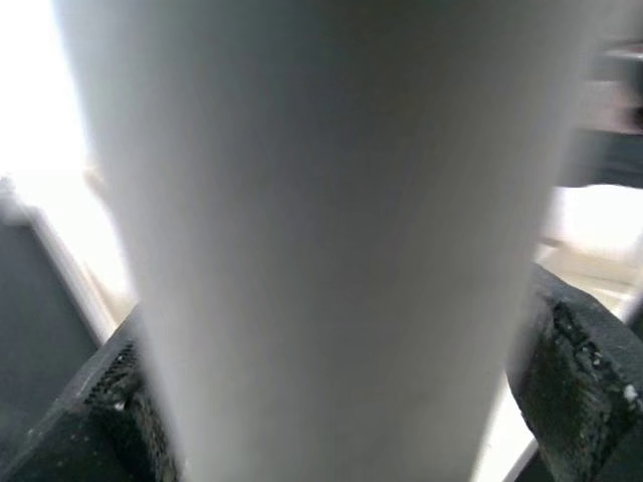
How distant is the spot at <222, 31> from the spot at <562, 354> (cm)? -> 6.8 centimetres.
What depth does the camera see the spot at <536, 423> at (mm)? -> 73 millimetres.
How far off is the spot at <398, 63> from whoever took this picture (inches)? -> 1.6 inches.
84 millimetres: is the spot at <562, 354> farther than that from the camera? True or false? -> False.
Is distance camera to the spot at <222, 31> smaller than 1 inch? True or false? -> False.
